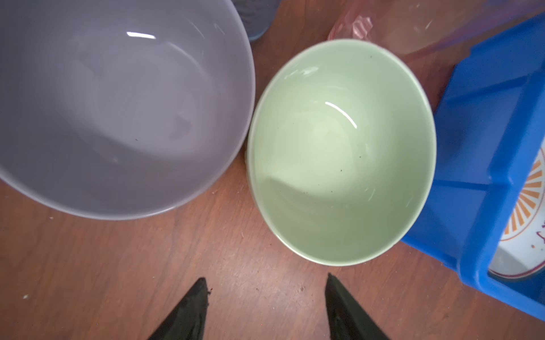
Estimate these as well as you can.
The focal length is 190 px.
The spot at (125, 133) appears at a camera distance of 17 cm.
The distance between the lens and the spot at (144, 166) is 17 cm.
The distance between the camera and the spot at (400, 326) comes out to 26 cm.
